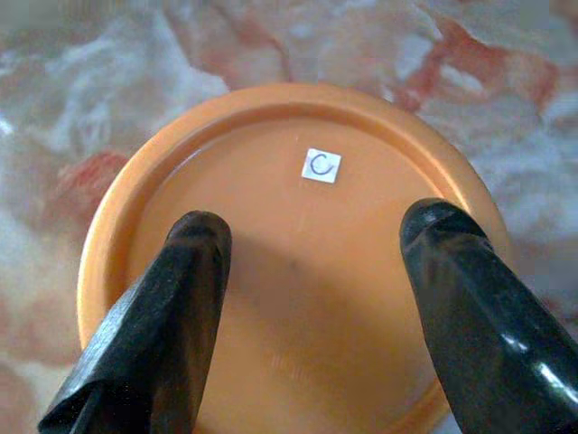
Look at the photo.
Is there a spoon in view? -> No, there isn't.
Report the depth value at the small white sticker at (322,165). -> 12.4 cm
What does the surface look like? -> Marbled, reddish-brown and pale grey
the depth at the spot at pixel (270,94)? -> 12.7 cm
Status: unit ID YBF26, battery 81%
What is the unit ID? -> YBF26
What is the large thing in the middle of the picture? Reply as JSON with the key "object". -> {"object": "round orange plate or lid"}
